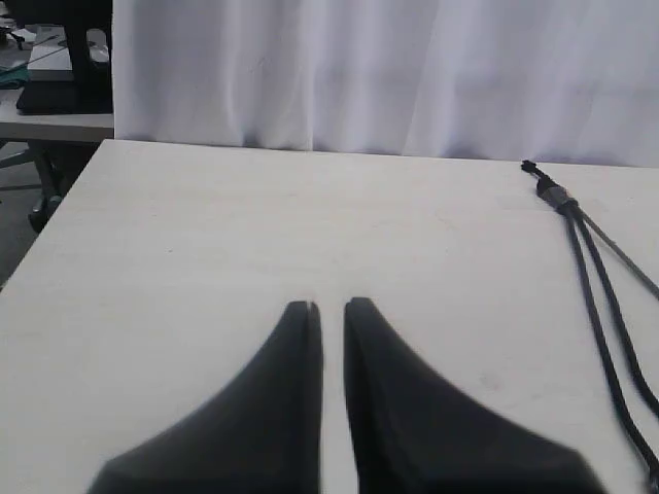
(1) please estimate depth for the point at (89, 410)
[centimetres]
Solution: about 35 centimetres
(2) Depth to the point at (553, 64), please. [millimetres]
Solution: about 659 millimetres
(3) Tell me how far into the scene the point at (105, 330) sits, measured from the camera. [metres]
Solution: about 0.41 metres
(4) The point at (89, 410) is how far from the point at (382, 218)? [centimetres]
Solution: about 35 centimetres
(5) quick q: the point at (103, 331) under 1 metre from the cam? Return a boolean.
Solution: true
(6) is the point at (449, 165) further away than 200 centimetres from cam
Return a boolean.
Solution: false
